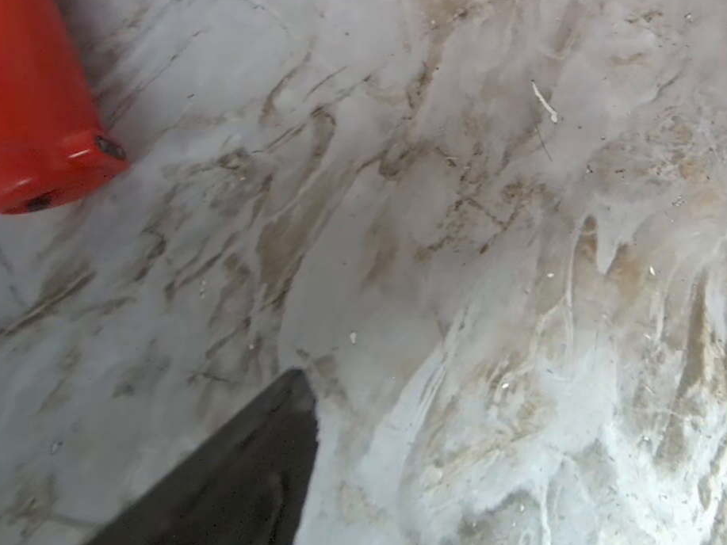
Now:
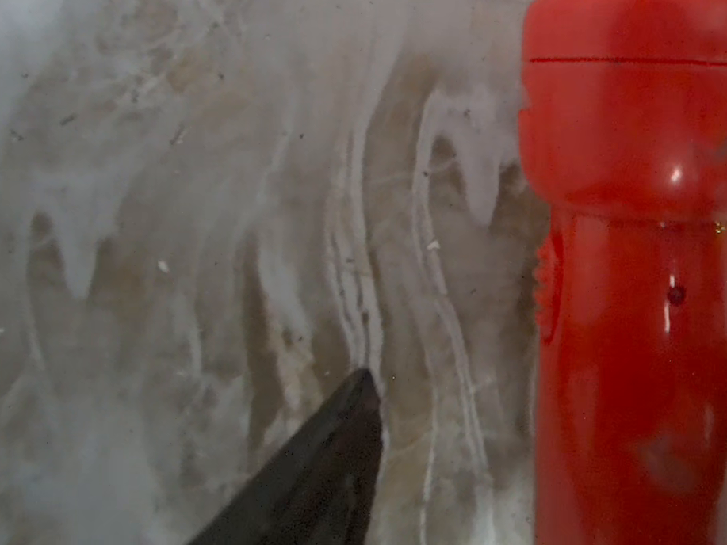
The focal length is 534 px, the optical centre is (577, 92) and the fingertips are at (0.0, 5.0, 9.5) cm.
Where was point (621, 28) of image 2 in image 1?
out of view
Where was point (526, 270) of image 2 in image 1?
out of view
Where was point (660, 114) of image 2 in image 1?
out of view
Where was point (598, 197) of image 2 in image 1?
out of view
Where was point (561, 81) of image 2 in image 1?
out of view
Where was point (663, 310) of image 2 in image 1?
out of view
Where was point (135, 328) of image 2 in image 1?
[628, 301]
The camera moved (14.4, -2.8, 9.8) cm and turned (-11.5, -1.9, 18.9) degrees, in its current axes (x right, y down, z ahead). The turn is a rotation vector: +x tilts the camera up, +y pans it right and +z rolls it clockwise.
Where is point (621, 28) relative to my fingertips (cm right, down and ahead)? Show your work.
Match in image 1: out of view, so can't triangulate
Depth ≈ 7.8 cm
Right of the camera = (x - centre x) * depth / focal length = (621 - 577) * 7.8 / 534 = 0.6 cm
Down from the camera = (y - centre y) * depth / focal length = (28 - 92) * 7.8 / 534 = -0.9 cm
Offset = (right, down, depth) - fingertips = (0.6, -0.9, 7.8) - (0.0, 5.0, 9.5) = (0.6, -5.9, -1.7) cm
If I closed now, would that point be between the fingertips? no
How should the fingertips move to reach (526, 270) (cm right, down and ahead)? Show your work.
Match in image 1: out of view, so can't triangulate
Depth ≈ 12.0 cm
Right of the camera ≈ -1.2 cm
Down from the camera ≈ 3.7 cm
Offset = (right, down, depth) - fingertips = (-1.2, 3.7, 12.0) - (0.0, 5.0, 9.5) = (-1.2, -1.3, 2.5) cm
If I closed now, would that point be between the fingertips? no
